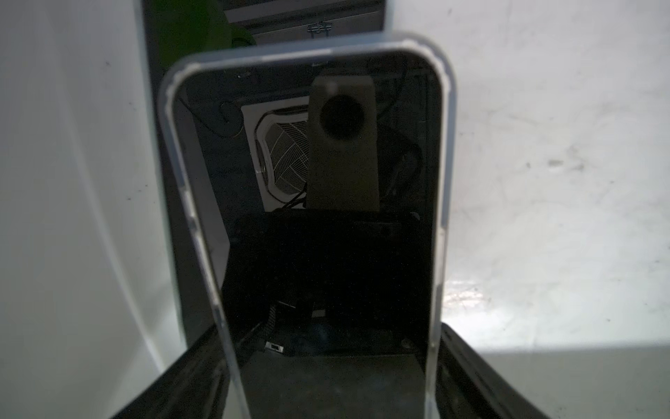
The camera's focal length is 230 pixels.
Can you tell how far the point at column 566, row 189 is from the camera in centimeters?
7.9 cm.
is the camera less than 4 cm away from the point at column 219, row 381
Write 1 for yes and 0 for no.
0
Okay, the point at column 406, row 36 versus the point at column 130, row 200: which one's closer to the camera?
The point at column 406, row 36.
What's the length of the vector from the point at column 566, row 189 to the point at column 130, row 200 in centimeters?
15.7 cm.
Could you estimate how far the point at column 452, row 148 is from the camera in centimeters?
7.6 cm.
Guess how far the point at column 568, row 28 is from the lens. Answer in centimeters.
6.7 cm.
Find the depth of the point at column 223, row 340. Answer in centimeters.
7.9 cm.
